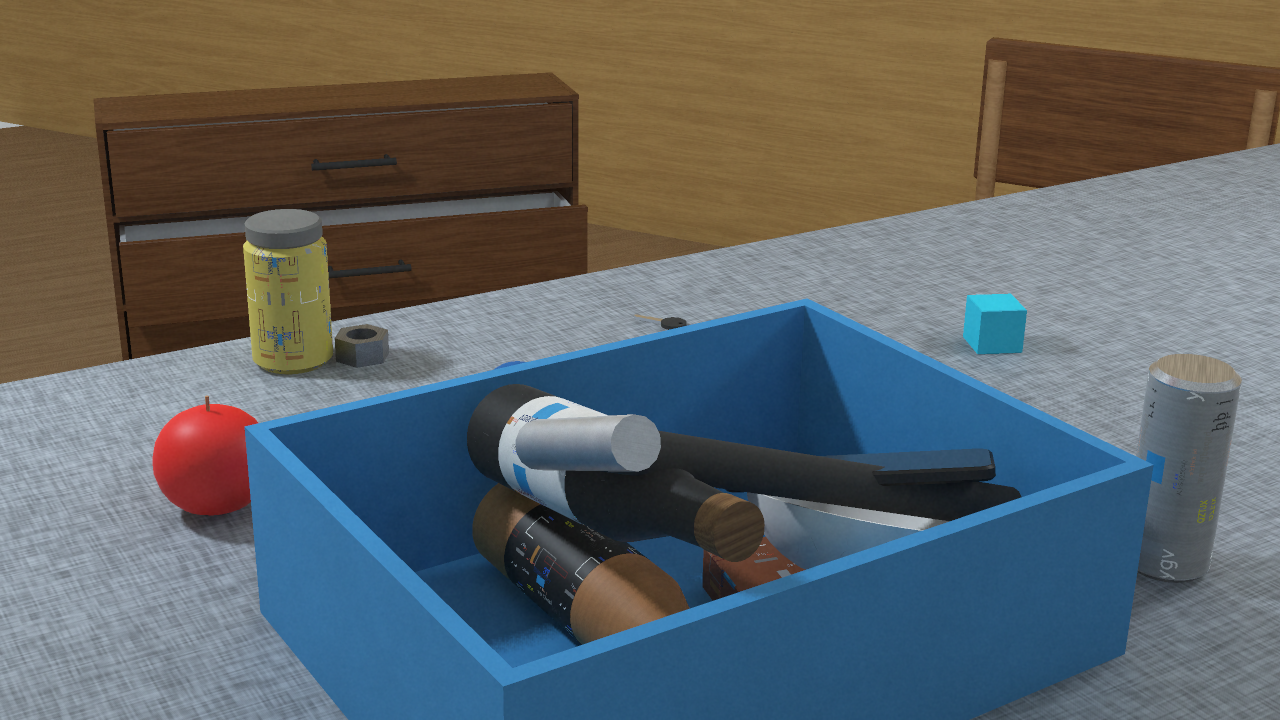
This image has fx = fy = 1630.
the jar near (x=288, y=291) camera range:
1249 millimeters
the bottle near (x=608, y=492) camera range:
832 millimeters
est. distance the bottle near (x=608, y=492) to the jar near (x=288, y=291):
503 millimeters
